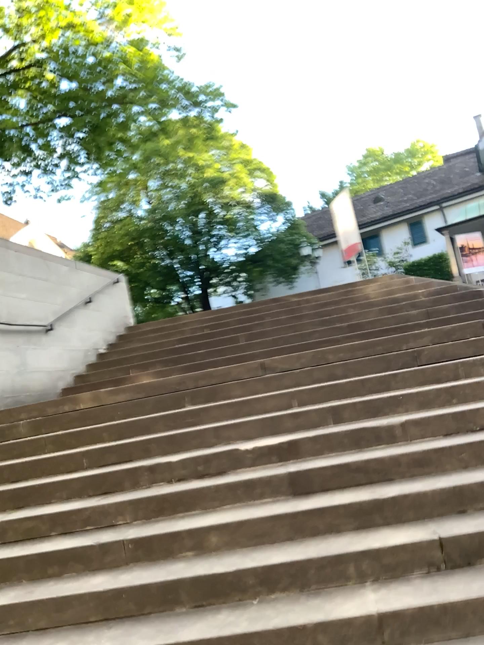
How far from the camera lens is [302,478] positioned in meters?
3.29

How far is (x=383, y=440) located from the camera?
11.5 feet

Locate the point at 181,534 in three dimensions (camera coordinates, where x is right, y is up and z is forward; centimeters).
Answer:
(-33, -122, 301)

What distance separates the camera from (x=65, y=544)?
3.05 m

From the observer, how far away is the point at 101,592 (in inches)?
106

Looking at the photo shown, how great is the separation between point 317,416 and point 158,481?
4.06 feet

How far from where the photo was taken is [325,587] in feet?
8.07

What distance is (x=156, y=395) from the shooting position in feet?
15.9

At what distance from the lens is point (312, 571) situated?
2.54 meters

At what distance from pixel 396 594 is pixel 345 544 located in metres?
0.38

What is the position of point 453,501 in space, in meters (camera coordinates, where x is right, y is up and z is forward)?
(1.11, -0.97, 2.81)

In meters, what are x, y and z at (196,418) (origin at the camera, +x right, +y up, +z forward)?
(-0.35, -0.82, 4.30)

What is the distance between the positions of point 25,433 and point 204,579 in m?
2.53

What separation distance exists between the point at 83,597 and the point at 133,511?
64 centimetres

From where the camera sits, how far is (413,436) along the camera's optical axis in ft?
11.4

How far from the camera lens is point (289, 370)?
4.78 meters
